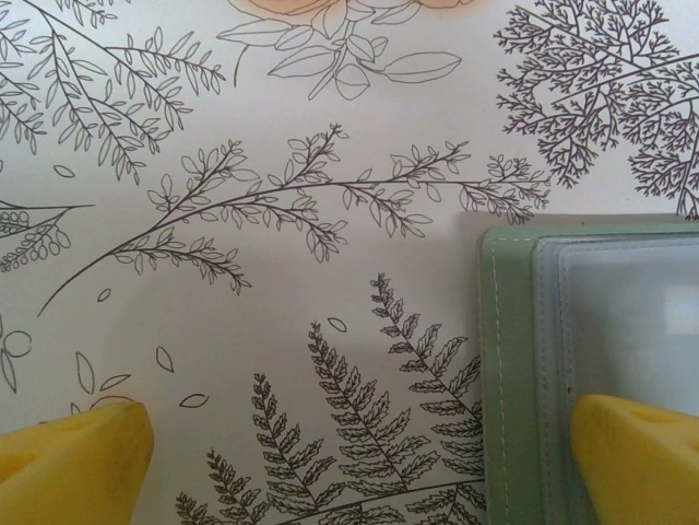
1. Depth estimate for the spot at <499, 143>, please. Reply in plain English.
Roughly 11 cm.
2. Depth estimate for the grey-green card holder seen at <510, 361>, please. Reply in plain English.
Roughly 10 cm.
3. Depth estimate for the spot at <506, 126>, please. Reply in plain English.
Roughly 11 cm.
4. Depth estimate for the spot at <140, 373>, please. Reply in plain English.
Roughly 10 cm.
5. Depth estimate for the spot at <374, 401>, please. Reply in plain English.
Roughly 10 cm.
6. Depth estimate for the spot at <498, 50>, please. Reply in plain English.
Roughly 11 cm.
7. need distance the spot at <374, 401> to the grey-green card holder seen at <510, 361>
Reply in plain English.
~3 cm
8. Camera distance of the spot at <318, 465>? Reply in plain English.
10 cm from the camera.
